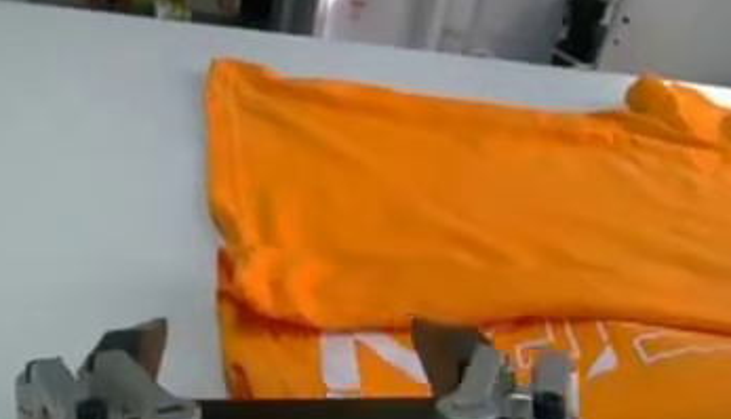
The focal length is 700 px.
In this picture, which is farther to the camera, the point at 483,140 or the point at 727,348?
the point at 483,140

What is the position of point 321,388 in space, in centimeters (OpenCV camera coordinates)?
(-1.7, 6.7, 26.5)

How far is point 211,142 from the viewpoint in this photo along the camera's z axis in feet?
1.31

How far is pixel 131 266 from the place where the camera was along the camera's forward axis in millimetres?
302

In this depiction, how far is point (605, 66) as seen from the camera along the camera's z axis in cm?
211.2

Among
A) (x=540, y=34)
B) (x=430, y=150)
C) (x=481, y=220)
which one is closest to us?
(x=481, y=220)

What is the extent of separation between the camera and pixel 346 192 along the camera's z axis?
1.285ft

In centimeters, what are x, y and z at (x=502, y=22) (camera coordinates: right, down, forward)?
(36.8, -51.5, 196.1)

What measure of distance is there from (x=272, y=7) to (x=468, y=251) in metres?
1.49

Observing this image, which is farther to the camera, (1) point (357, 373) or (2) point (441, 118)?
(2) point (441, 118)

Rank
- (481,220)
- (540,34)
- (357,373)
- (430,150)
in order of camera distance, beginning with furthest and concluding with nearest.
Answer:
(540,34), (430,150), (481,220), (357,373)

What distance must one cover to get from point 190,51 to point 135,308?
30.5 cm

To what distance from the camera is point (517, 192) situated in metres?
0.43

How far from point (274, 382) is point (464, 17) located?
5.728ft

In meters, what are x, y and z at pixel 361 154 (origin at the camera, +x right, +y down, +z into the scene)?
(-0.004, -0.034, 0.435)

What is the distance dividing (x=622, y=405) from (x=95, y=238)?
0.765 ft

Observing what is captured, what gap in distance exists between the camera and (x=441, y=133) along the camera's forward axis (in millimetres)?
487

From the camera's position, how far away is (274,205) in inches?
14.39

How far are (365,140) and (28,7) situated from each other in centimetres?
32.8

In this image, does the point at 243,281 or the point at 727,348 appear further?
the point at 727,348

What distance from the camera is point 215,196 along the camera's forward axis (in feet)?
1.15

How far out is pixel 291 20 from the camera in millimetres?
1677

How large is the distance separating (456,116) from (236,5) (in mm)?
1340
